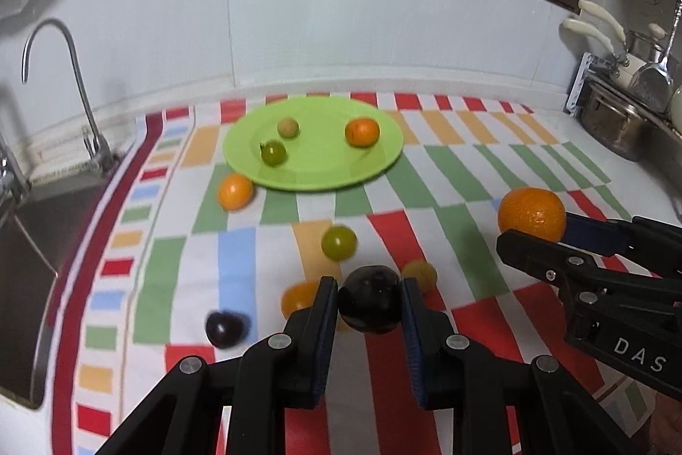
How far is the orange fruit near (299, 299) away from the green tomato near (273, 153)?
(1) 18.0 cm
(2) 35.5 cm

1

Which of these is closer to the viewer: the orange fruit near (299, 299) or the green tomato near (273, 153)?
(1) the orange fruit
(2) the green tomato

1

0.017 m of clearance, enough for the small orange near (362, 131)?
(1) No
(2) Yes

1

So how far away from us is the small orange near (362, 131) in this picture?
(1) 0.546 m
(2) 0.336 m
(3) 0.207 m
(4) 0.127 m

2

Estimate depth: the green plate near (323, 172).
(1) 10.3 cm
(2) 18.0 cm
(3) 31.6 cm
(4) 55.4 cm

3

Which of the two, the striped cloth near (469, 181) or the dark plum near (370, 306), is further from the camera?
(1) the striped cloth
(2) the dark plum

1

